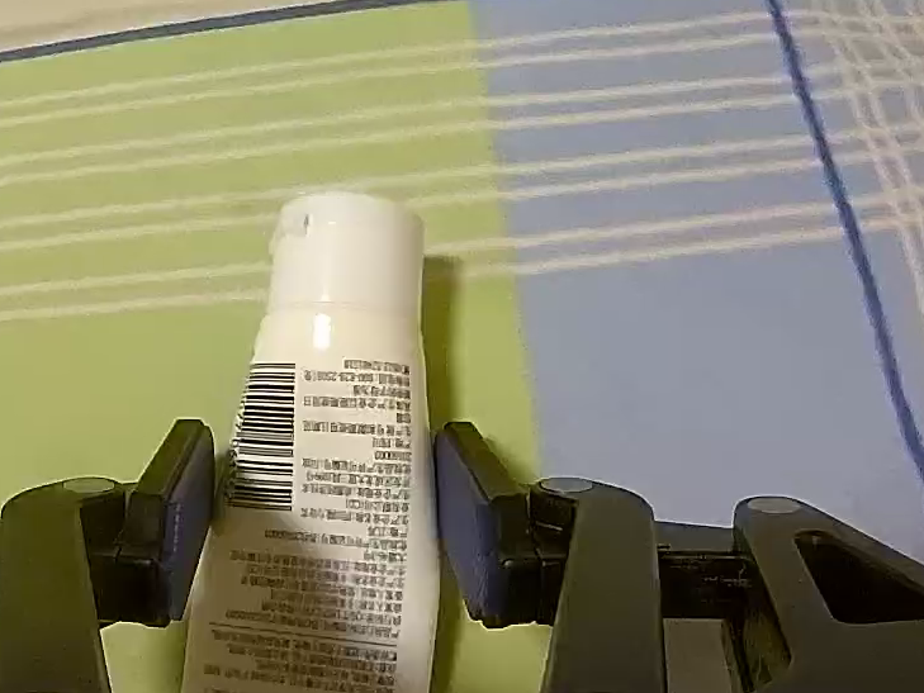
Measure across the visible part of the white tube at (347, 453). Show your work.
Actual size ≈ 2.9 cm
Opposite edges: (233, 445), (429, 459)
Apparent size = √((429 − 233)² + (459 − 445)²) = 196 px
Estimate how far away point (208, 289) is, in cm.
19.7
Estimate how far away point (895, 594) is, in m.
0.069
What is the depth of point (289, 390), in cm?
13.8
